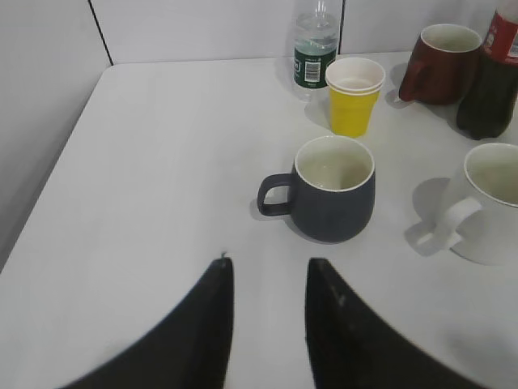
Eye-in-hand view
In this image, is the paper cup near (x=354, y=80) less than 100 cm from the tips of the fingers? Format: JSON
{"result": true}
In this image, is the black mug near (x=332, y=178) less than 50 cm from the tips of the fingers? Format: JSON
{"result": true}
